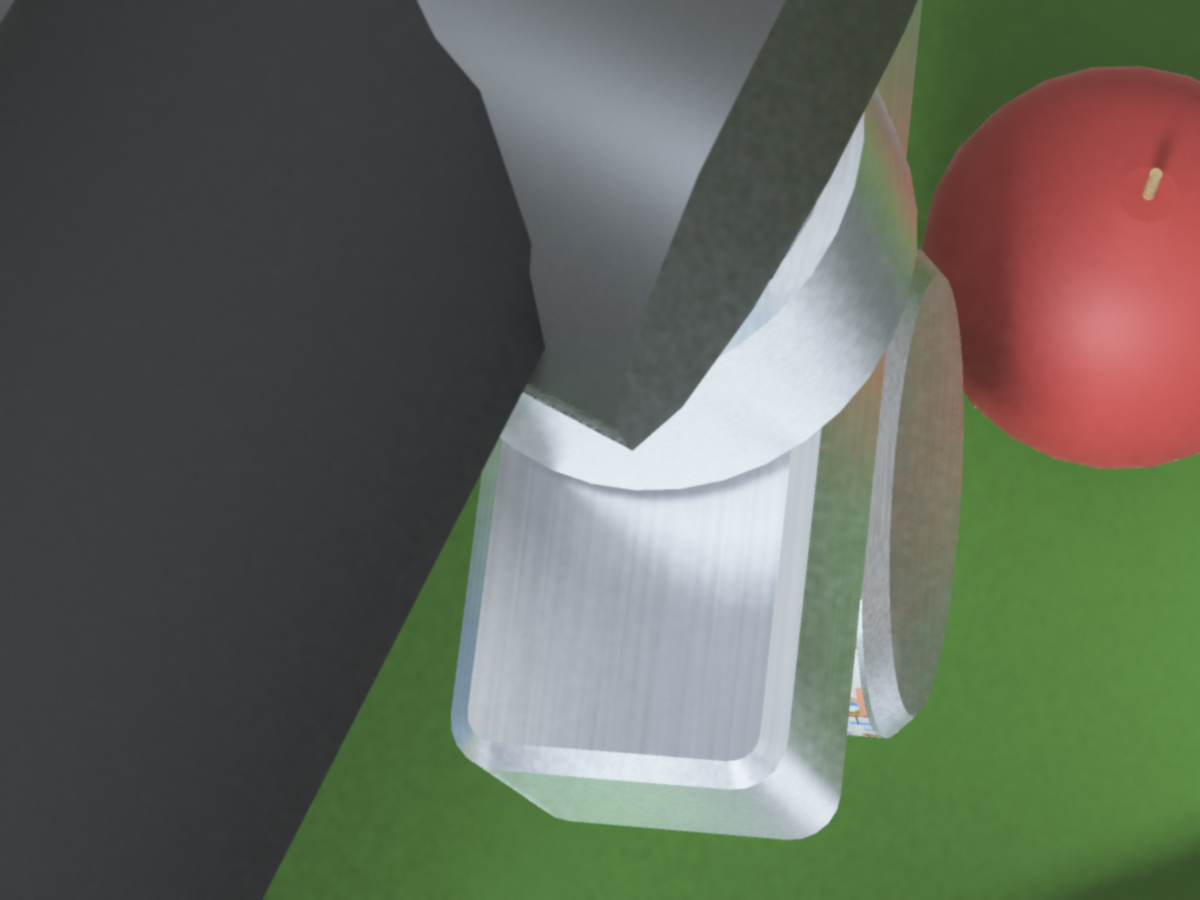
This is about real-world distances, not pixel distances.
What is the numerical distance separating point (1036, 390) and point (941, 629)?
0.319ft

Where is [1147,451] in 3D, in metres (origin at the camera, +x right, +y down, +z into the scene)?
(0.112, 0.000, 0.761)

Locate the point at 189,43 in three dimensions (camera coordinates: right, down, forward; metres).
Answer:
(-0.039, -0.039, 0.355)

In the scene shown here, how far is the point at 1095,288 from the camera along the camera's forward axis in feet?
2.42

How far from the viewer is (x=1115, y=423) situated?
2.464ft

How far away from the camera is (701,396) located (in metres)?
0.47

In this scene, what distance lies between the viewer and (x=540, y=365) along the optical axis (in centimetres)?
38.1

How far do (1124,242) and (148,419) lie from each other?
42.8cm

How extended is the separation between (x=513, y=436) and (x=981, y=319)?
0.27 metres

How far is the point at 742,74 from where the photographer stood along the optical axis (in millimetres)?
354

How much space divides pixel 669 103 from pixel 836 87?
2.18 inches

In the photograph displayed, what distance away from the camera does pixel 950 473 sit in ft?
2.19

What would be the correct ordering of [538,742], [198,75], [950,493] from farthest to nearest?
[950,493]
[538,742]
[198,75]

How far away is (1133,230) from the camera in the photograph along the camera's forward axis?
73.8 centimetres

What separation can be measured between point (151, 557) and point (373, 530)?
0.03 meters

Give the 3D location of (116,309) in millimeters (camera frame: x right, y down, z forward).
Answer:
(-44, -13, 341)

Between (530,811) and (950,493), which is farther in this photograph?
(530,811)

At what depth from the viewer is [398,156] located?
35.5 centimetres

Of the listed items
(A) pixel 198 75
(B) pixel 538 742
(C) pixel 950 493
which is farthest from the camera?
(C) pixel 950 493

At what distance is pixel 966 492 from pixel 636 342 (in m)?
0.44

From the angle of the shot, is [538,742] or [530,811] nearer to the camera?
[538,742]

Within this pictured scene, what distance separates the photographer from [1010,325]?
2.450ft
